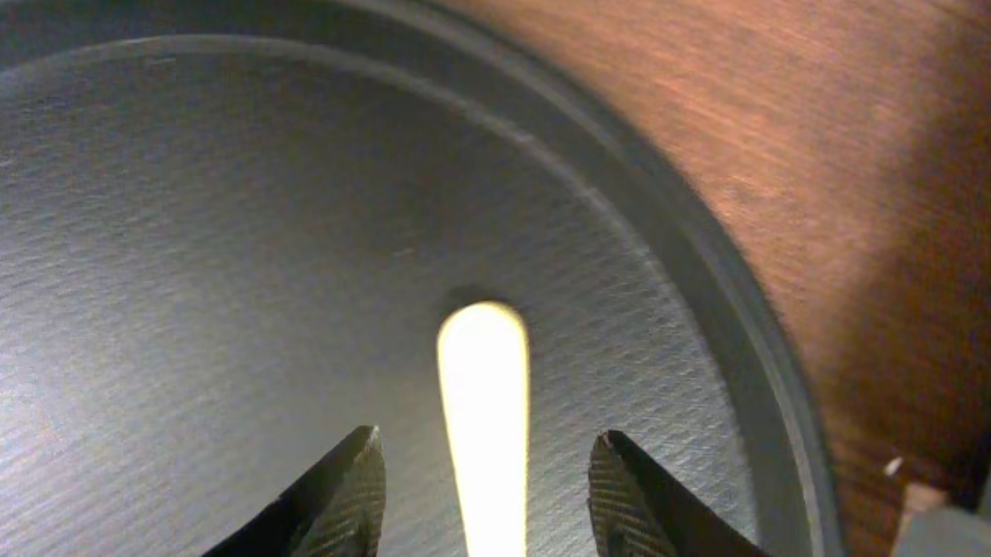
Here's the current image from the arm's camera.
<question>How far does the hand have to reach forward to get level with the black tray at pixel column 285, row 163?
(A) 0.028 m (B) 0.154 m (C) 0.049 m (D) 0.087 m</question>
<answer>(D)</answer>
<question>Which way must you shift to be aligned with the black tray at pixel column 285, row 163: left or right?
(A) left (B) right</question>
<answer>(A)</answer>
